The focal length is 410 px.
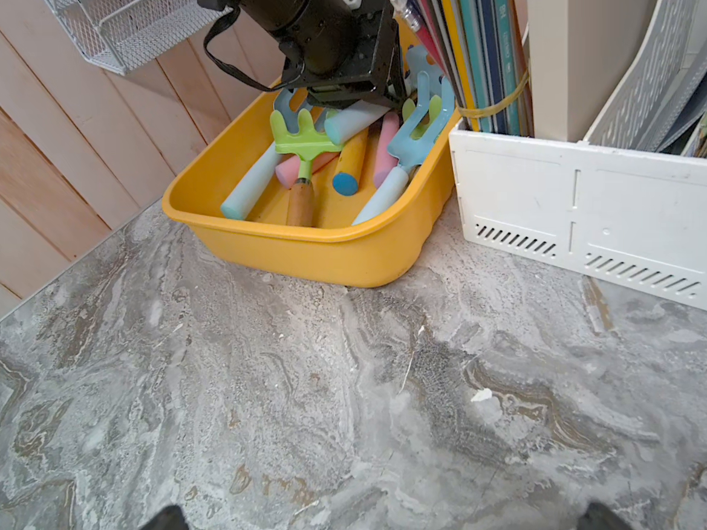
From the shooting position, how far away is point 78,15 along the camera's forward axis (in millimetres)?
518

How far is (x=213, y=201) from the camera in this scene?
42.4 cm

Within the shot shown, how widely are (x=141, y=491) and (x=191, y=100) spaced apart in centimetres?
54.7

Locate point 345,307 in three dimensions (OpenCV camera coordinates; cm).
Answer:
(-0.6, 3.2, 32.4)

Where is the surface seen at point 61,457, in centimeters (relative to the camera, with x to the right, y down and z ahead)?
(-22.0, 13.8, 31.7)

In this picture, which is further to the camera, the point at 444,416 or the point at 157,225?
the point at 157,225

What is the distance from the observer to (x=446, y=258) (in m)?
0.324

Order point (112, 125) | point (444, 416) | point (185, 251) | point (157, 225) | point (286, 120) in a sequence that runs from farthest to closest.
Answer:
1. point (112, 125)
2. point (157, 225)
3. point (185, 251)
4. point (286, 120)
5. point (444, 416)

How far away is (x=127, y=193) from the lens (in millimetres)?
618

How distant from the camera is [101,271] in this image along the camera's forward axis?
1.607ft

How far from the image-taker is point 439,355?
10.45 inches

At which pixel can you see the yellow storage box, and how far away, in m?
(306, 248), 0.304 m

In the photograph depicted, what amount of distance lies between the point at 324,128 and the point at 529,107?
215 millimetres

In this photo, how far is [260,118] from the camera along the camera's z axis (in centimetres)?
47.3

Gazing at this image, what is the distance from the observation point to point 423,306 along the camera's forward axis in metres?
0.298

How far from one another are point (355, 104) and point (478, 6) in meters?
0.187

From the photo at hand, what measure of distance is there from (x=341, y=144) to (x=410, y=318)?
190 mm

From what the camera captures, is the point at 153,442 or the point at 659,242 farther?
the point at 153,442
